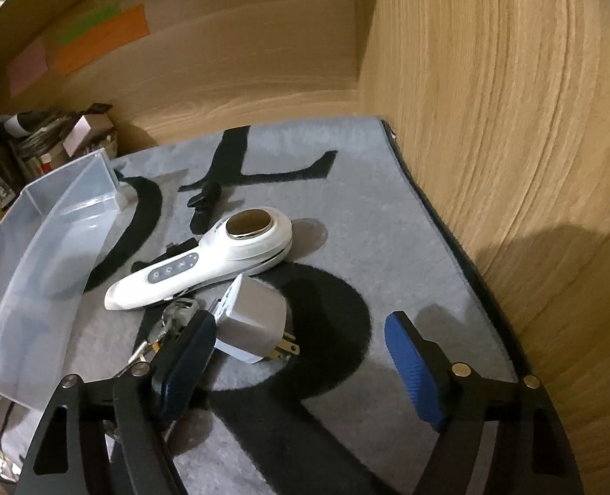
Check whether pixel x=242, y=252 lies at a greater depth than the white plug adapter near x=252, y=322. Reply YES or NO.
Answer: YES.
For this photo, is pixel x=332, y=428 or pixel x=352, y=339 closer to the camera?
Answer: pixel x=332, y=428
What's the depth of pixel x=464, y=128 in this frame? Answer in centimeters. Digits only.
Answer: 14.0
